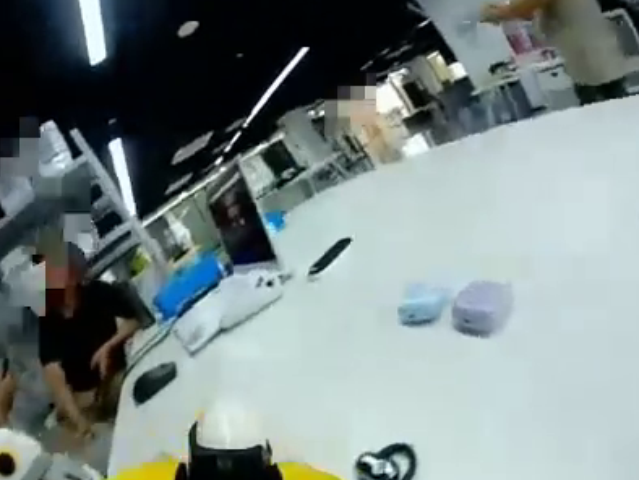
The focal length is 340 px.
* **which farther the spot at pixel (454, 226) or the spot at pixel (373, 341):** The spot at pixel (454, 226).
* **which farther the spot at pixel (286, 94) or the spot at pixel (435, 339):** The spot at pixel (286, 94).
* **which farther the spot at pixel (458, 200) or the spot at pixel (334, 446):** The spot at pixel (458, 200).
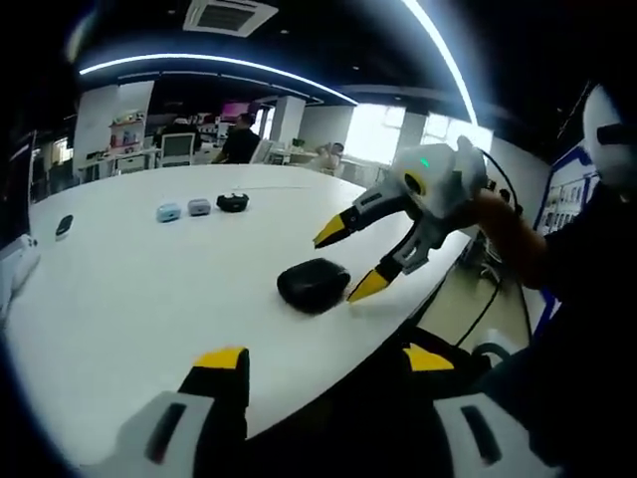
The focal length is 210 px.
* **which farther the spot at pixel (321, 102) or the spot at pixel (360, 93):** The spot at pixel (321, 102).
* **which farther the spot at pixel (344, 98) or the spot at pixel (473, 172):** The spot at pixel (344, 98).
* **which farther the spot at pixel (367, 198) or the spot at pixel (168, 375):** The spot at pixel (367, 198).
